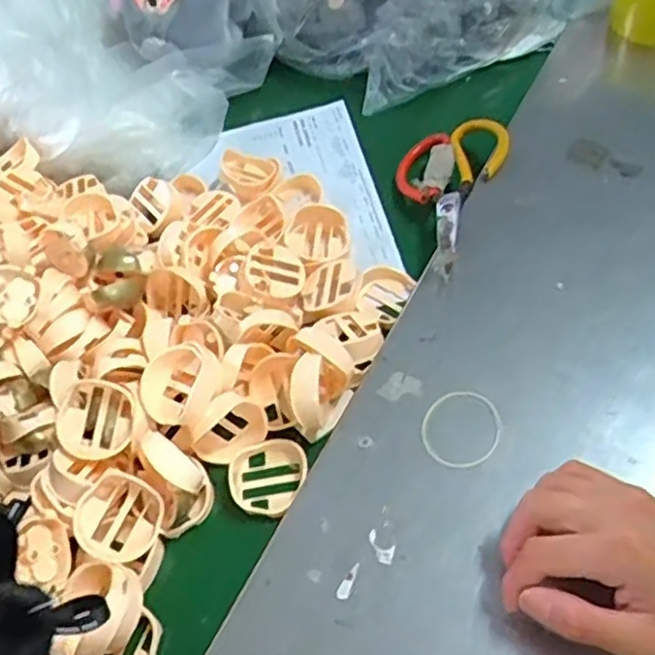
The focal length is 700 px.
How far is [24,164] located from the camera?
2.315 feet

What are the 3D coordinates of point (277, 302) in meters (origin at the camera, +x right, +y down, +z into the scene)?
(-0.042, -0.021, 0.589)

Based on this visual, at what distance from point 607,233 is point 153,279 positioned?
0.37 m

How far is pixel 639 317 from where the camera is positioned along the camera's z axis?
1.664ft

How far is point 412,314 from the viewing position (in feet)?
1.76

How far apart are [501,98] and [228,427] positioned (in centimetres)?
48.6

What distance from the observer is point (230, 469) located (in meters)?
0.51

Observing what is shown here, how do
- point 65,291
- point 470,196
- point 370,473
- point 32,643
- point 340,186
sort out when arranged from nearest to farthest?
point 32,643
point 370,473
point 65,291
point 470,196
point 340,186

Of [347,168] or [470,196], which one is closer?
[470,196]

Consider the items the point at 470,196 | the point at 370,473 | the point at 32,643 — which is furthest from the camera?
the point at 470,196

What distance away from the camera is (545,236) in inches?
21.79

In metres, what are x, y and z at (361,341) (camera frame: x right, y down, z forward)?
(0.026, 0.011, 0.528)

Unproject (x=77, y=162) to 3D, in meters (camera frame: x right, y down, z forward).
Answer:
(-0.254, -0.168, 0.707)

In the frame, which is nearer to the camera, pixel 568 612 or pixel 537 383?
pixel 568 612

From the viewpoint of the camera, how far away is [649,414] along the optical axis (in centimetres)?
46.4

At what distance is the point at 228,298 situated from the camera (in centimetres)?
57.2

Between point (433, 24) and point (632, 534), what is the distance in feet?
1.75

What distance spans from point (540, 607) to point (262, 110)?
63.0 centimetres

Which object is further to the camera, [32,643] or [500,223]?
[500,223]

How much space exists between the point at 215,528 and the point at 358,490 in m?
0.11

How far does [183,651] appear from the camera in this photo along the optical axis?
1.476 feet

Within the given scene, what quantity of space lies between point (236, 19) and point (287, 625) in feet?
2.12

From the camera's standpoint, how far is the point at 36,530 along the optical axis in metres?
0.46
